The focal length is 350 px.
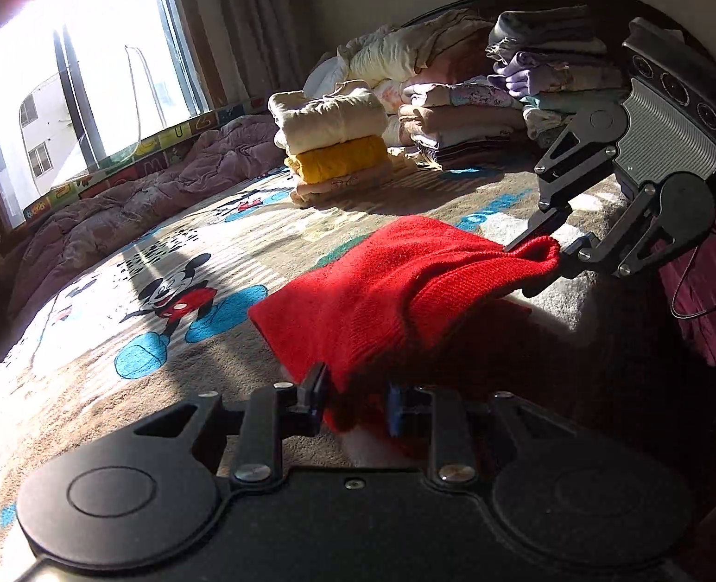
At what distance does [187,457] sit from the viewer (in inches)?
2.33

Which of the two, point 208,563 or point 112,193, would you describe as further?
point 112,193

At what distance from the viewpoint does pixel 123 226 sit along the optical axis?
3.974ft

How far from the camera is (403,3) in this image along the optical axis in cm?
126.6

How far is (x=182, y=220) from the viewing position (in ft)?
3.633

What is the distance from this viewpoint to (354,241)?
463mm

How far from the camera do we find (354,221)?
53.1 centimetres

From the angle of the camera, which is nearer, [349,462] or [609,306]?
[349,462]

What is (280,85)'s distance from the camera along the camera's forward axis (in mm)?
1765

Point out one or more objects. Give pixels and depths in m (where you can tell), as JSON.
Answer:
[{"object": "rumpled purple quilt", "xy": [123, 211], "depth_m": 1.269}, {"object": "red knit garment", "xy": [401, 290]}, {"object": "Mickey Mouse blanket", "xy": [178, 294], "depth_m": 0.477}, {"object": "window", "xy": [90, 99]}]

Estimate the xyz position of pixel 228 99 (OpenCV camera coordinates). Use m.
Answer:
(-0.741, -1.098, 1.668)

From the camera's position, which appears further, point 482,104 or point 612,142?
point 482,104

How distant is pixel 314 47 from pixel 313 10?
0.280 meters

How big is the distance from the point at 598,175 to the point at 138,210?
62.54 inches

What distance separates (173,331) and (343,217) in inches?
12.87

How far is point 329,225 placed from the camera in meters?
0.554

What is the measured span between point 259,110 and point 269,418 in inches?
81.03

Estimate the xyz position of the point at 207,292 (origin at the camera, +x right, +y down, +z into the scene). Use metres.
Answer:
(-0.209, 0.002, 0.449)
